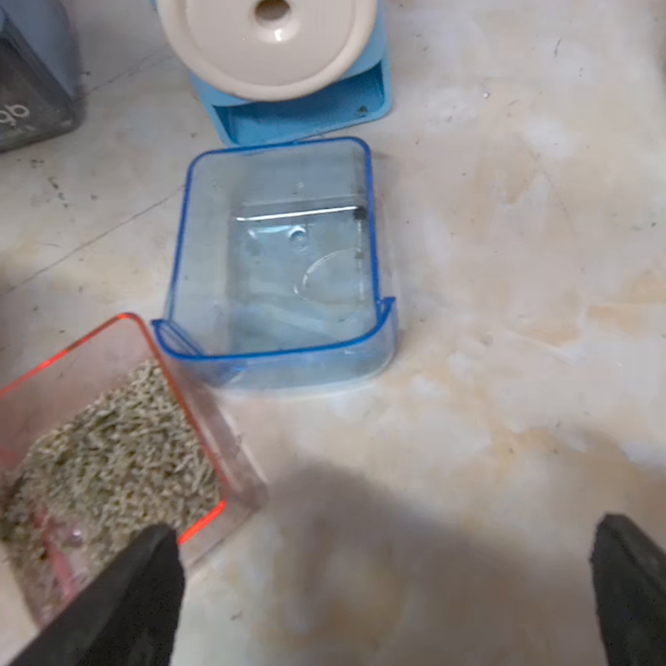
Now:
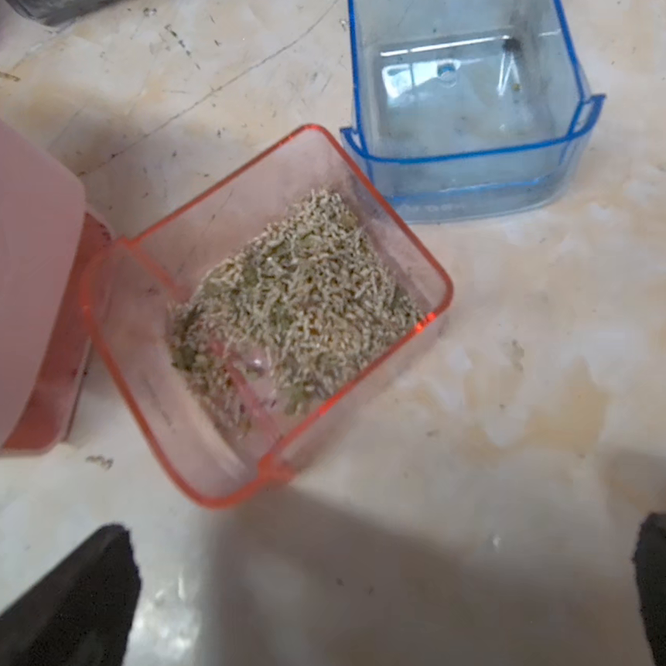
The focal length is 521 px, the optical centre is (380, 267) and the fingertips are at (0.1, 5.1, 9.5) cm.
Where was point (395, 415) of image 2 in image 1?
[204, 595]
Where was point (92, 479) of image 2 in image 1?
out of view
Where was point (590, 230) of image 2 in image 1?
[412, 403]
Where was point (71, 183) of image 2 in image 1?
out of view
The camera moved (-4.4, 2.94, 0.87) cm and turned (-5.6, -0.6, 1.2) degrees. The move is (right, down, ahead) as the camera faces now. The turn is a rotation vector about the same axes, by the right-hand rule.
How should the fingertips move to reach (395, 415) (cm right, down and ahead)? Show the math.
Same point in image 1: (204, 595)
Lens distortion: small
Corrected for the turn = (204, 595) rotated by (5.6, 0.6, -1.2) degrees = (225, 530)
Parallax in x = 225 - 395 = -170 px
Pixels from centre = 225 - 380 = -155 px
Depth = (focal length * move right - pixels from centre * move ahead) / parallax = (521 * (-4.4) - (-155) * 0.87) / (-170) = (-2292.4 - (-134.85)) / (-170) = -2157.55 / (-170) = 12.7 cm
Right of the camera ≈ 0.4 cm
Down from the camera ≈ 3.4 cm
From the fingertips = (right, down, depth) - fingertips = (0.4, 3.4, 12.7) - (0.1, 5.1, 9.5) = (0.3, -1.7, 3.2) cm
Between the fingers? no
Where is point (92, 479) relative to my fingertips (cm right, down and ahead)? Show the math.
Same point in image 1: out of view, so can't triangulate
Depth ≈ 12.6 cm
Right of the camera ≈ -7.0 cm
Down from the camera ≈ 4.8 cm
From the fingertips = (right, down, depth) - fingertips = (-7.0, 4.8, 12.6) - (0.1, 5.1, 9.5) = (-7.1, -0.3, 3.1) cm
Between the fingers? no
